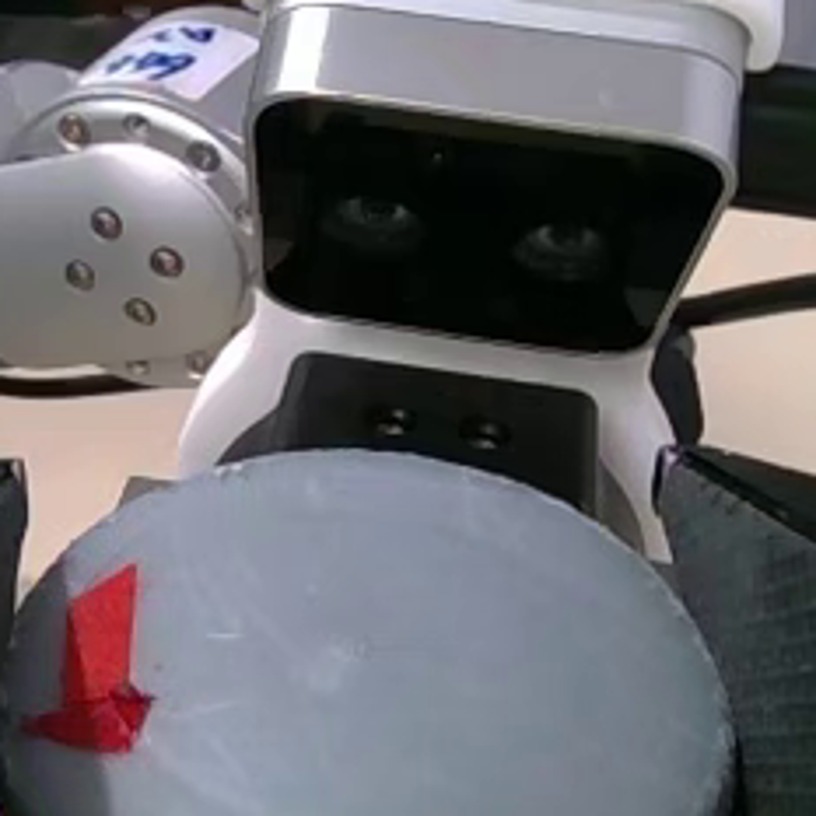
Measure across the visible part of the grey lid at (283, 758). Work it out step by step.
Real span ≈ 4.1 cm
Endpoints: (5, 758), (726, 758)
Span in pixels = 726 - 5 = 721 px
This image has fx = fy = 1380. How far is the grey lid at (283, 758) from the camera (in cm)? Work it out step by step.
Distance = focal length * real span / span in pixels = 1380 * 4.1 / 721 = 7.8 cm
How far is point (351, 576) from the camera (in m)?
0.088
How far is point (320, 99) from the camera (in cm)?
11.4
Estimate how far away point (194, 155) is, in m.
0.226
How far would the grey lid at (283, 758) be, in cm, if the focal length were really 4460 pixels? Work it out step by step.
Distance = focal length * real span / span in pixels = 4460 * 4.1 / 721 = 25.4 cm
